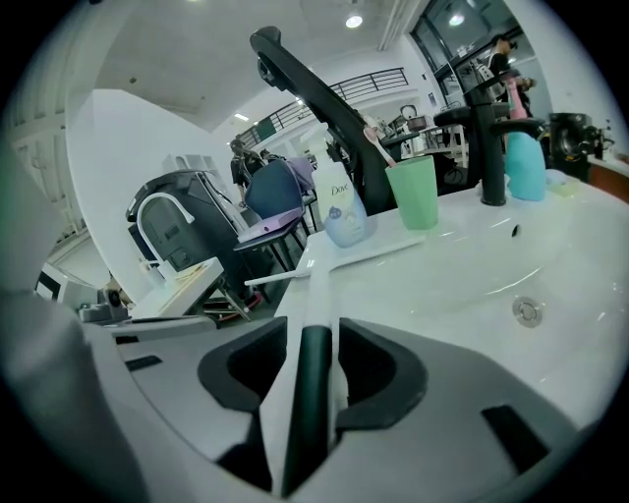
distant one of pixel 425,174, pixel 348,119	pixel 348,119
est. distance pixel 348,119 to pixel 401,243	11.2 inches
pixel 410,273 camera distance	5.3 inches
which farther pixel 228,163 or pixel 272,263	pixel 228,163
camera depth of pixel 428,162	5.3 inches
pixel 401,243 camera range	6.7 inches
